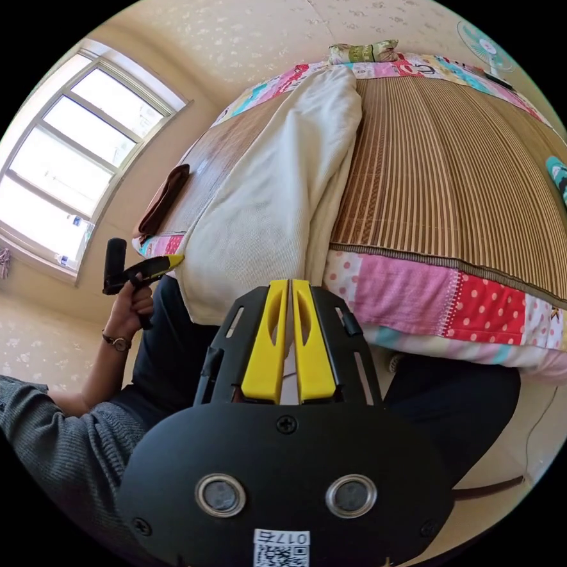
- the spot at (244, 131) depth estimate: 747 millimetres.
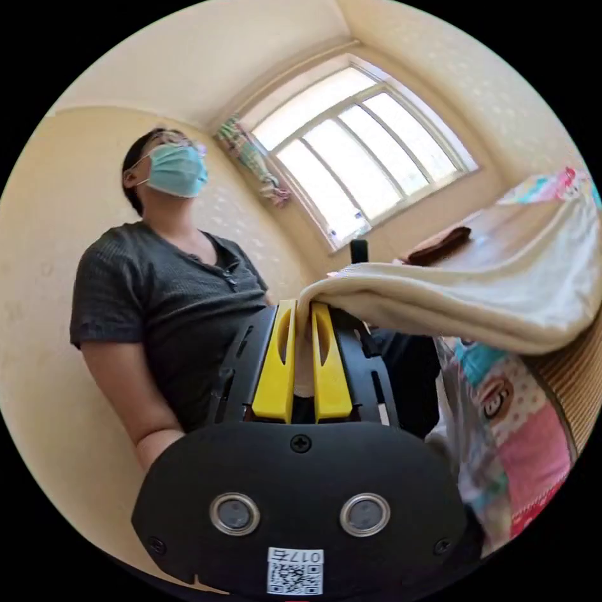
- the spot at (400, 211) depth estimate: 1923 millimetres.
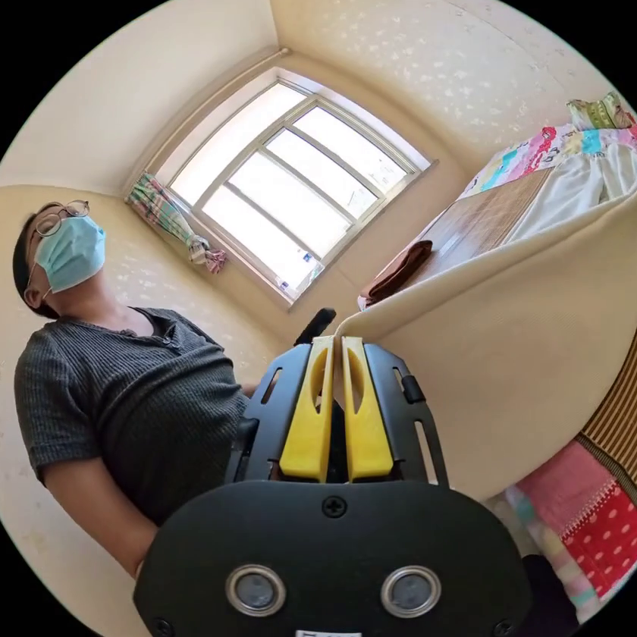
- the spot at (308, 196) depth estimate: 2588 millimetres.
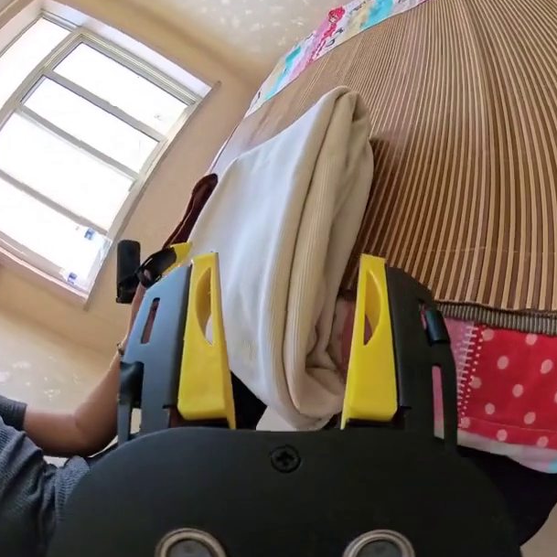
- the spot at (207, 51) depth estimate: 1985 millimetres.
